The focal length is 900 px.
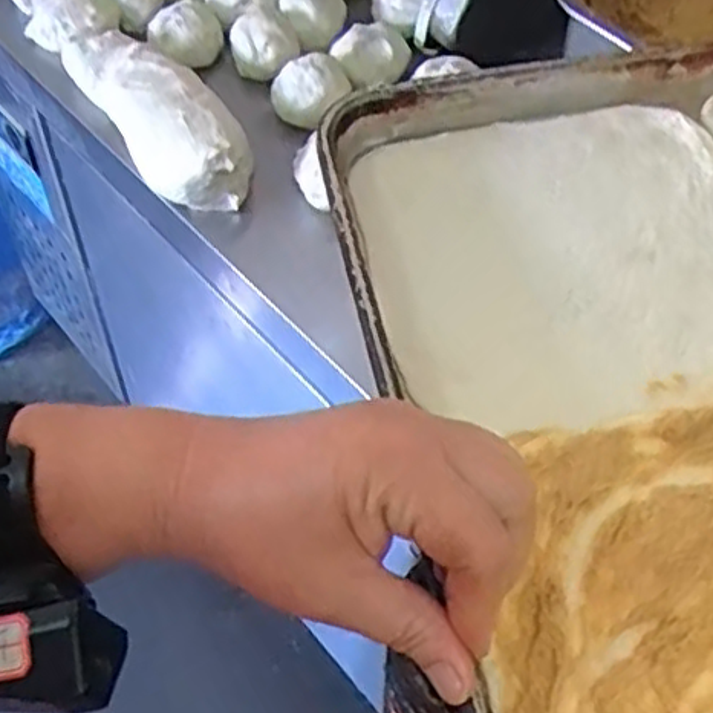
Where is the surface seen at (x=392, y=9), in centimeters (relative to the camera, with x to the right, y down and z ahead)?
(3.4, -33.6, 88.8)

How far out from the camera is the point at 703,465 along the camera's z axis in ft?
1.189

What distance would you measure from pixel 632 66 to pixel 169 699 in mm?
1086

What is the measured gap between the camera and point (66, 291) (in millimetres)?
1281

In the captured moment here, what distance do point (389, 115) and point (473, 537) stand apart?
276mm

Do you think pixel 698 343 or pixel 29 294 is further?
pixel 29 294

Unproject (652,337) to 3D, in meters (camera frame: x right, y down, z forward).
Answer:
(0.129, -0.008, 0.405)

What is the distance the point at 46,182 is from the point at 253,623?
69.7 centimetres

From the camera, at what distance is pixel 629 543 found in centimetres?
34.3

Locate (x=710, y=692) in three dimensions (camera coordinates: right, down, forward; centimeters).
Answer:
(11.9, 11.4, 31.1)

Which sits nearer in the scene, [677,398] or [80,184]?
[677,398]

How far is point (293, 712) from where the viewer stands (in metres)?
1.263

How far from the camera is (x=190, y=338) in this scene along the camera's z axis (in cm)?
133.6

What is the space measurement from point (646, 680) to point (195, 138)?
0.559 m

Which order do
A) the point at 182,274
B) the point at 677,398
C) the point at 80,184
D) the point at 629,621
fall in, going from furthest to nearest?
the point at 182,274 > the point at 80,184 > the point at 677,398 > the point at 629,621

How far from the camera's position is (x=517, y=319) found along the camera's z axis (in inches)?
16.03

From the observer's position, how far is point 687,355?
39.8 centimetres

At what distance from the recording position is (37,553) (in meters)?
0.291

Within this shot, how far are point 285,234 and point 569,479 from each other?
0.480 metres

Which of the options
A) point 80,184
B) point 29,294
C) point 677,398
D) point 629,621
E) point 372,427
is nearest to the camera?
point 372,427

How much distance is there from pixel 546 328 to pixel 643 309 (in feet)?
0.147

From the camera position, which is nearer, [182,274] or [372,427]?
[372,427]

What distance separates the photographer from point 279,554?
0.275m
